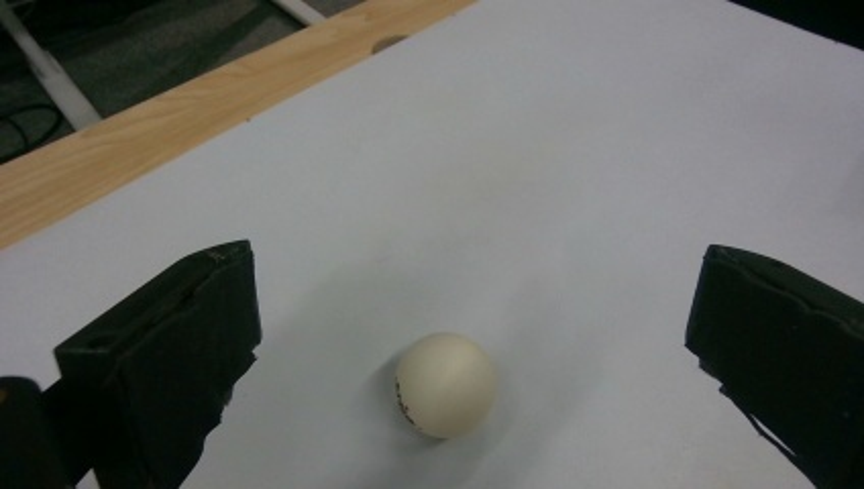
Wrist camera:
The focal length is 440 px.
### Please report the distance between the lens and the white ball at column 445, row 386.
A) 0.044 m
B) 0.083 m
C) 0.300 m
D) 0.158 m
D

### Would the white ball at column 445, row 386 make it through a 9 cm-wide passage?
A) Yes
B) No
A

